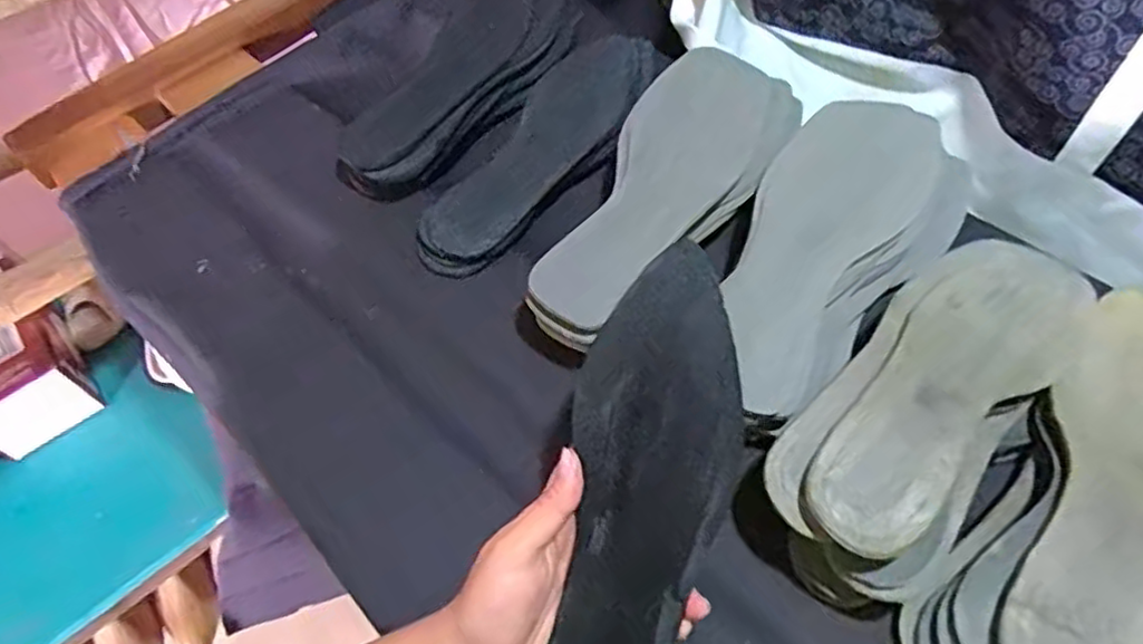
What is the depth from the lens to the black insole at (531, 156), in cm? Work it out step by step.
Edges: (640, 39), (438, 272)
Actual size across the line of sight ≈ 24.8 cm
Size in pixels = √((640 - 438)² + (272 - 39)²) = 308 px
Focal length ≈ 710 px
Distance = focal length × actual size / size in pixels = 710 × 24.8 / 308 = 57.2 cm
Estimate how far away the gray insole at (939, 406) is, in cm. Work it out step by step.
Edges: (1034, 251), (853, 554)
Actual size across the line of sight ≈ 18.9 cm
Size in pixels = √((1034 - 853)² + (554 - 251)²) = 353 px
Distance = focal length × actual size / size in pixels = 710 × 18.9 / 353 = 38.0 cm
